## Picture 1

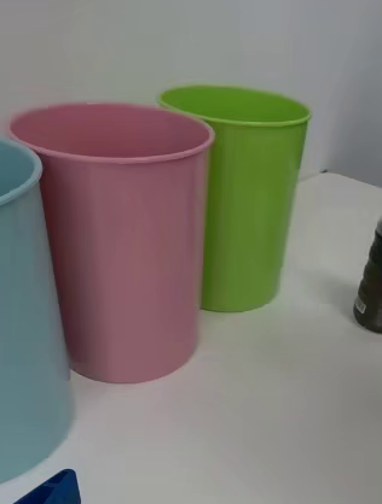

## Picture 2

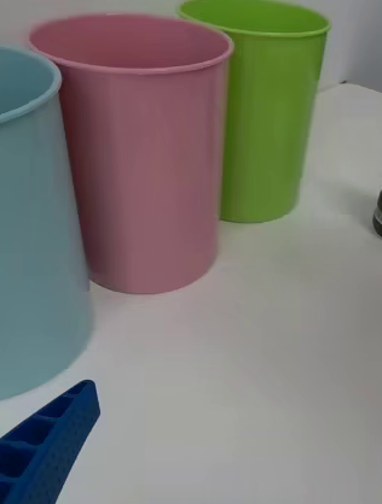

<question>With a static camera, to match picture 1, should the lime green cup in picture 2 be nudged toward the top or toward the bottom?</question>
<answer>toward the bottom</answer>
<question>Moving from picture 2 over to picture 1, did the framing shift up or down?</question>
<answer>up</answer>
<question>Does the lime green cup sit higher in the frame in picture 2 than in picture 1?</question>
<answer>yes</answer>
